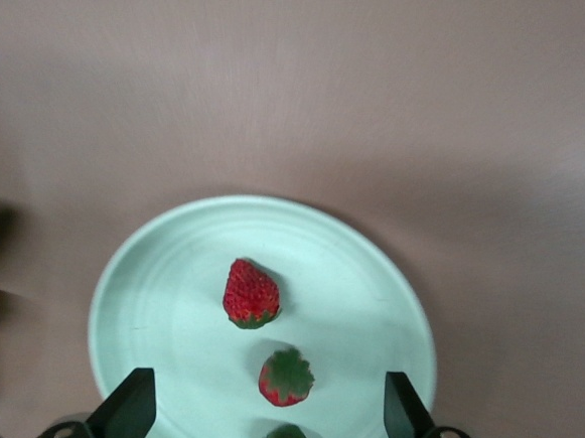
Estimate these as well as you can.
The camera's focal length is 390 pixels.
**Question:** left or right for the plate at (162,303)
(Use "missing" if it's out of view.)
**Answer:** left

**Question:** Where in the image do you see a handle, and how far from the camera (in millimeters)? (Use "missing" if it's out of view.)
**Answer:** missing

